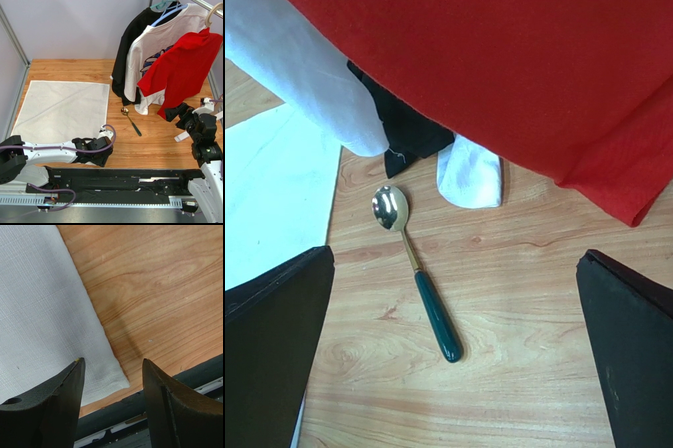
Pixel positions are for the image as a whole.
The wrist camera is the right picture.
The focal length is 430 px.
Going 30 centimetres along the direction the fingers point: short of the spoon located at (420, 279) still?

no

How far to the left or right of where the gripper is pointing is the red shirt located at (534, 60), in centimeters? Leave out the unit. Count right as positive.

+3.8

how far sideways is the spoon located at (420, 279) from the tool tip
In centimeters, please. Leave out the unit. Use signs: + is right.

-3.0

What is the forward (approach-axis) distance from the jaw tips to the red shirt located at (534, 60), in centimeters? Leave out the unit.

10.3

